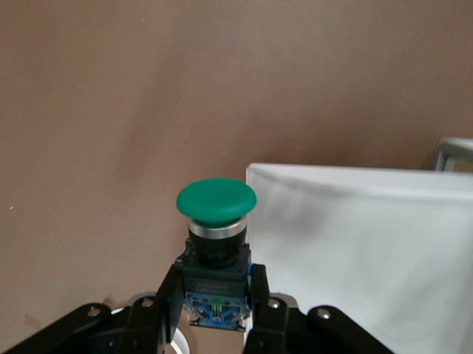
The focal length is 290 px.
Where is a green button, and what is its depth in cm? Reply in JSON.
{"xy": [214, 202], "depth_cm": 13.5}
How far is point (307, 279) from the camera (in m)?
0.269
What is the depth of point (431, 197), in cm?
21.1
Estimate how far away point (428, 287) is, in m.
0.256
